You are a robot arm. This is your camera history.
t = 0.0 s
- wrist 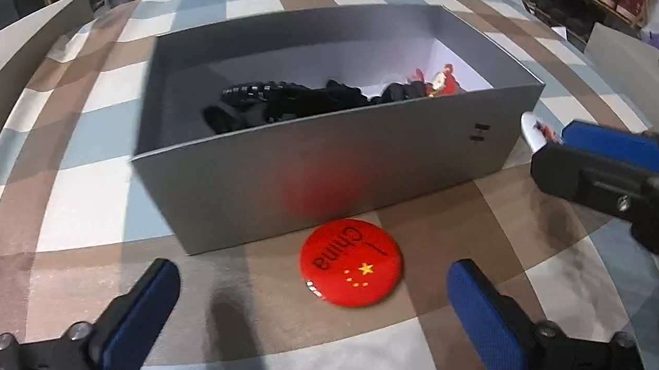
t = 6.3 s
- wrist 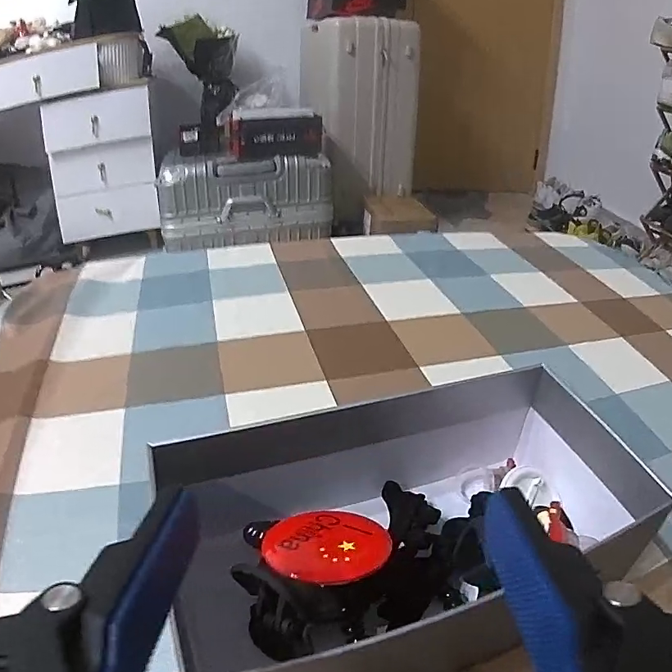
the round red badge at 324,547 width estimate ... 4.3 cm
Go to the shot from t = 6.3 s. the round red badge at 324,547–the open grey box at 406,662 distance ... 4.6 cm
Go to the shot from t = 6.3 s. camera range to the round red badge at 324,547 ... 15.5 cm
